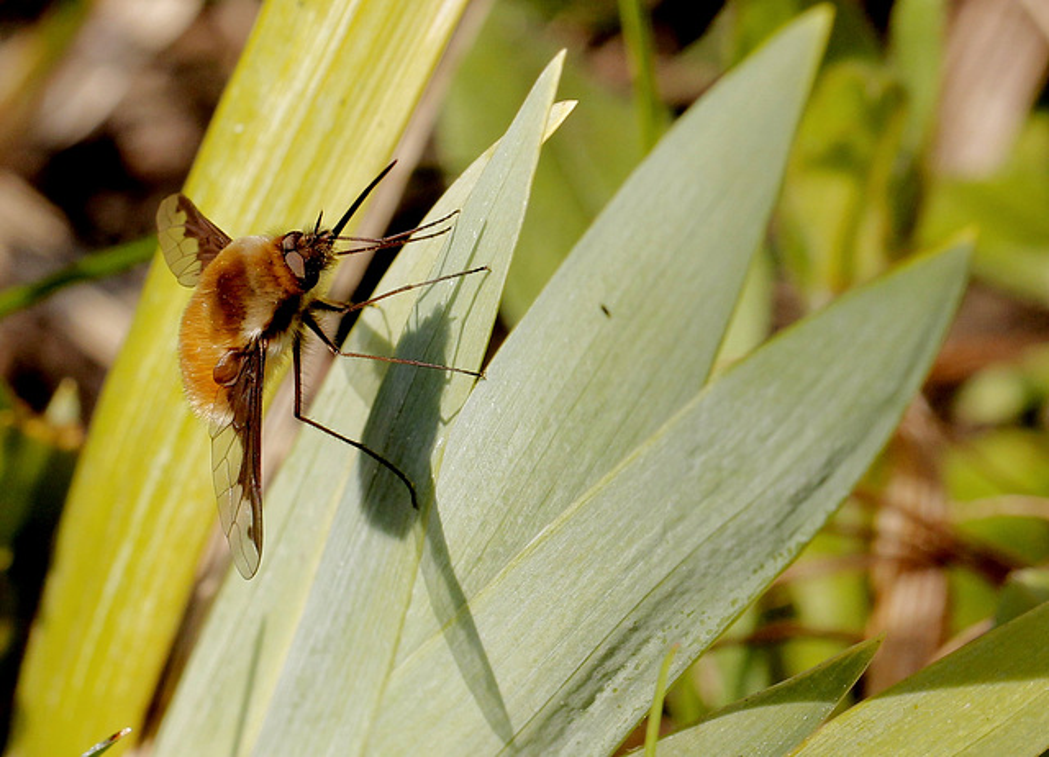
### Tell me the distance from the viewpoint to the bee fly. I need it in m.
0.083 metres

